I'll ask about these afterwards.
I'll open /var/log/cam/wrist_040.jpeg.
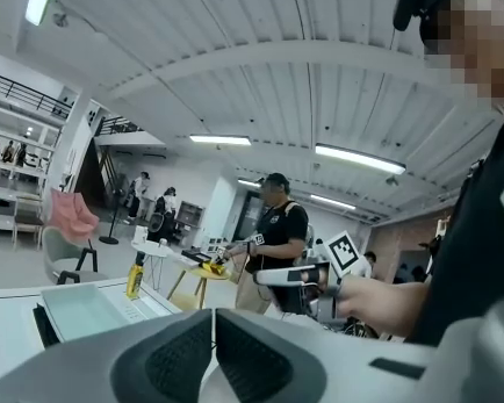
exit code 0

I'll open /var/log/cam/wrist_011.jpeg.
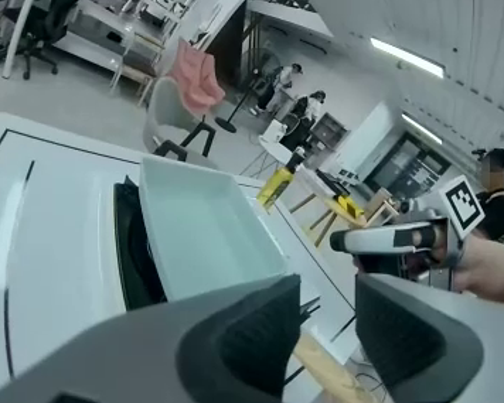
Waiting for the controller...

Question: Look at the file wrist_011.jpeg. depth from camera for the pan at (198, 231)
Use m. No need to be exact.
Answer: 0.3 m

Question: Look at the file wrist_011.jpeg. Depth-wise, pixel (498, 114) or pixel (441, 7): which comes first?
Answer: pixel (441, 7)

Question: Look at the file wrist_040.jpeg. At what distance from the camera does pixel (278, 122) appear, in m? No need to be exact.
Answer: 2.8 m

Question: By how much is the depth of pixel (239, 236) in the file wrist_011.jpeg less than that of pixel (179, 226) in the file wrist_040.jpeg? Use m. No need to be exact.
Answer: 4.2 m

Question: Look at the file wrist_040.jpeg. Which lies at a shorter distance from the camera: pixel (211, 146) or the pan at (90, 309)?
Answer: the pan at (90, 309)

